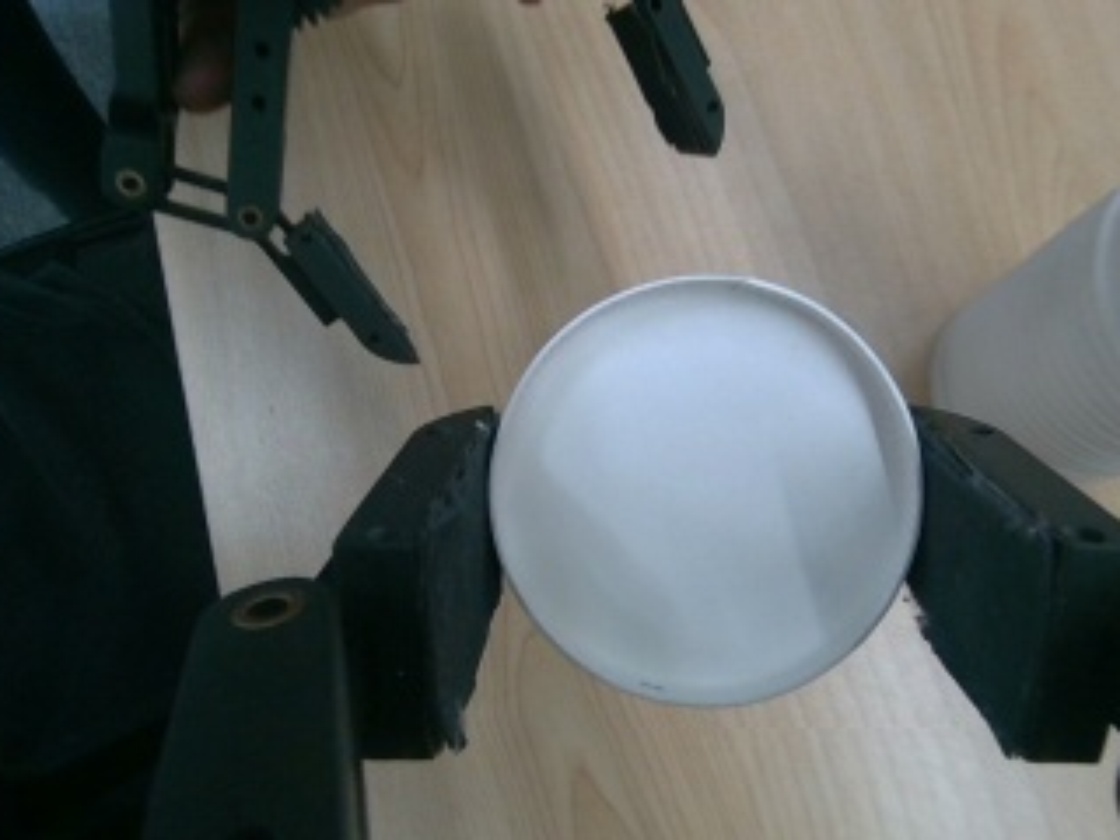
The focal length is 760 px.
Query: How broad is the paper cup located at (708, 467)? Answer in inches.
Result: About 2.0 in, judging by the image.
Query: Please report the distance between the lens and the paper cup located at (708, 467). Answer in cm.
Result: The depth is 9.2 cm.
